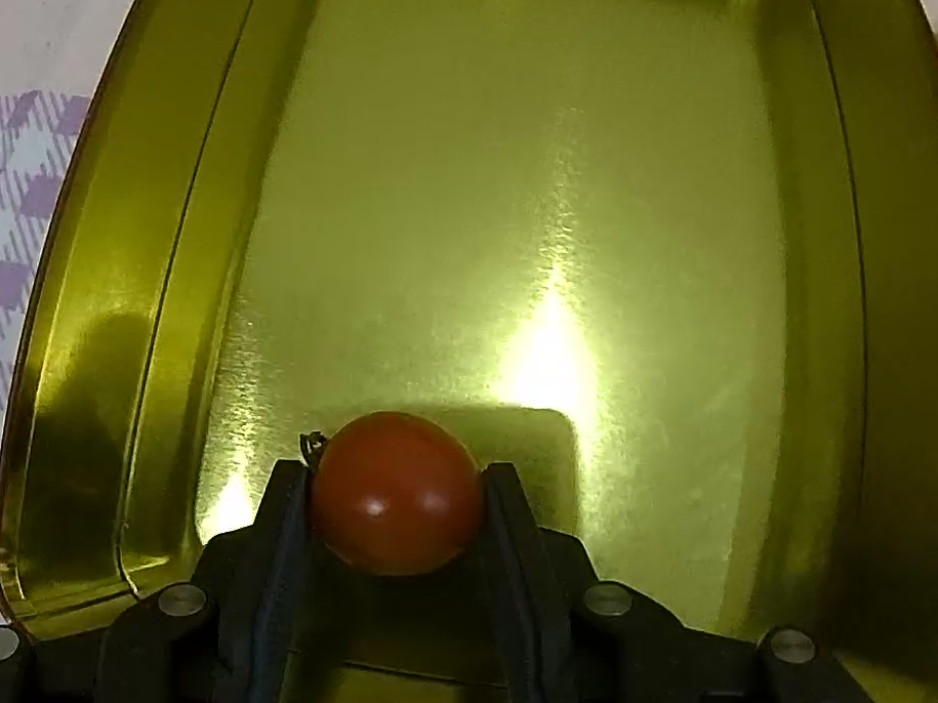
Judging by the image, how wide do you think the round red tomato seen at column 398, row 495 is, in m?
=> Roughly 0.029 m.
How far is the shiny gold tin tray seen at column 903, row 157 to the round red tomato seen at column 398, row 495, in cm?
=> Roughly 14.1 cm.
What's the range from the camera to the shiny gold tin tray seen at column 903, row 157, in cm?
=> Roughly 11.3 cm.
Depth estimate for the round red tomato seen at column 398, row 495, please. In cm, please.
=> Roughly 10.2 cm.
